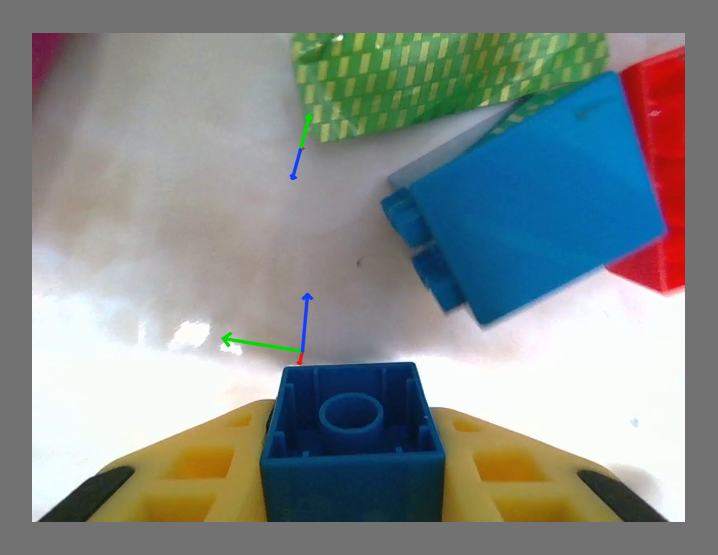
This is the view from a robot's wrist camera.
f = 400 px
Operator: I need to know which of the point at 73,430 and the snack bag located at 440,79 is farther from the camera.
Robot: The point at 73,430 is the more distant one.
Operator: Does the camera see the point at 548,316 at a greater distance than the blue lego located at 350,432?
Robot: Yes.
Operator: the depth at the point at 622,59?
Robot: Looks like 9.3 centimeters.
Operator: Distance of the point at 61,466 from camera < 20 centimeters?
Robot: Yes.
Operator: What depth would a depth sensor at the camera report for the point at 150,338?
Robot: 10.8 centimeters.
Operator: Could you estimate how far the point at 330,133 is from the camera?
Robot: Estimated at 8.5 centimeters.
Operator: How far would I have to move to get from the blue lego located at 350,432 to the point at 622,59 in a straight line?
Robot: roughly 10.5 centimeters
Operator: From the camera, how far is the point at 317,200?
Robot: Close to 10.0 centimeters.
